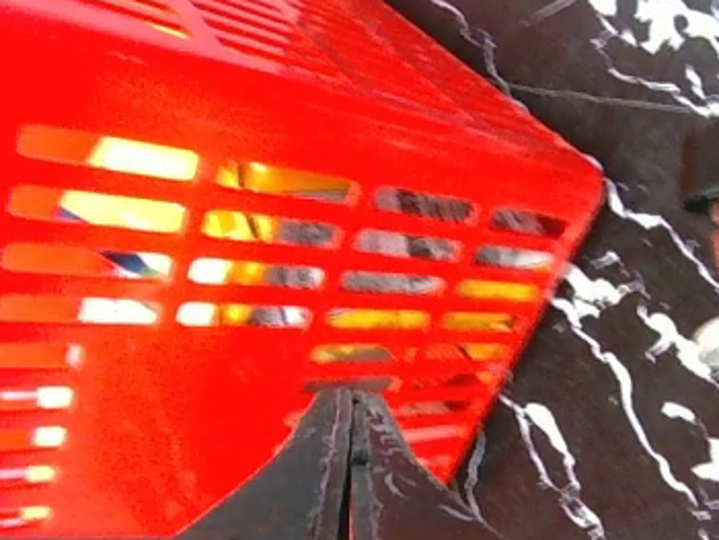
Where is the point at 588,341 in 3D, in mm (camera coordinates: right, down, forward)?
(88, 28, 308)

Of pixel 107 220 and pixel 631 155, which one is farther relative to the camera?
pixel 631 155

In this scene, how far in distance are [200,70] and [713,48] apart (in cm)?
17.6

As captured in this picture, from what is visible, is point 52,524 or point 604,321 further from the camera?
point 604,321

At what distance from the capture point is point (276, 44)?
9.34 inches

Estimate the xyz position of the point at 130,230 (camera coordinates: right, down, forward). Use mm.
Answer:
(-57, -10, 201)

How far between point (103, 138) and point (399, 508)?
12.9cm

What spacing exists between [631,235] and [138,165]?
0.601ft

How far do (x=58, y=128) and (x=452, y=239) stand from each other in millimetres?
133

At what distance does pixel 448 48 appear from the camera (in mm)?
397

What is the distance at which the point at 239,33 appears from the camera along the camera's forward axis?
22.8 centimetres

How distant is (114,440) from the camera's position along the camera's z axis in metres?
0.24

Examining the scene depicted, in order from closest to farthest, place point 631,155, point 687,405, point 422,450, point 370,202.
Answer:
1. point 370,202
2. point 687,405
3. point 631,155
4. point 422,450

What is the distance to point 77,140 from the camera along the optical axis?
180mm

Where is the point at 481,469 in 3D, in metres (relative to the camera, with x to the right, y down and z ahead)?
(0.055, 0.090, 0.358)

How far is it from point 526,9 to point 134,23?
211 millimetres

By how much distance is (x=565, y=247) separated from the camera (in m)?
0.30

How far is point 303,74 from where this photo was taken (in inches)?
8.59

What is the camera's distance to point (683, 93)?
27.8cm

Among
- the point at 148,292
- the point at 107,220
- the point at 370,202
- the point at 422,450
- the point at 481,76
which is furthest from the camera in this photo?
the point at 481,76

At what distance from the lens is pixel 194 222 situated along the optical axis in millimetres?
210

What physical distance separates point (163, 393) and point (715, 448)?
0.18 metres

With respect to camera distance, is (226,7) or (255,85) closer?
(255,85)
